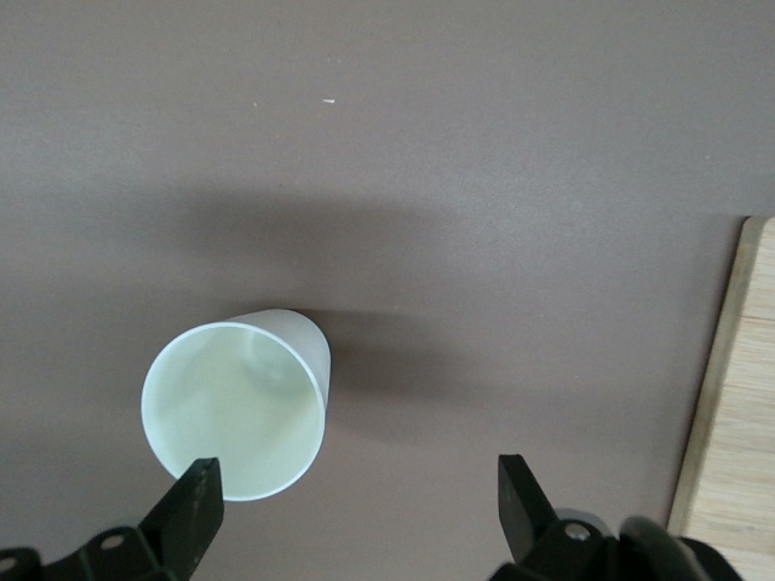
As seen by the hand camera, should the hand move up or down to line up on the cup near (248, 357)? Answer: Up.
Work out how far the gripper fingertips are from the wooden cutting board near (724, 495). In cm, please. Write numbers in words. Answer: Twenty-two centimetres.
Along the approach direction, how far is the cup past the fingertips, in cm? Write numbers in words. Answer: Ten centimetres.
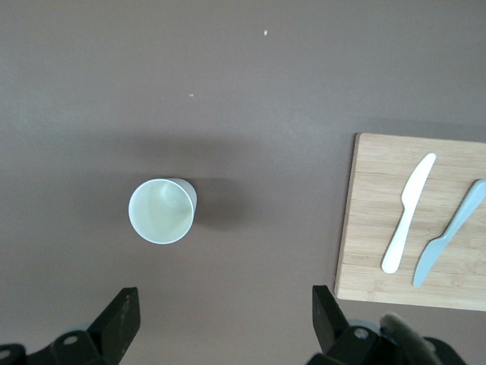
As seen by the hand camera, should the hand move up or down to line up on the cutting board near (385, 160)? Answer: Up.
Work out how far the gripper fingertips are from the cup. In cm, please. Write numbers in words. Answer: Twenty-seven centimetres.
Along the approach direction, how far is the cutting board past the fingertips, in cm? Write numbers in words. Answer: Twenty-three centimetres.
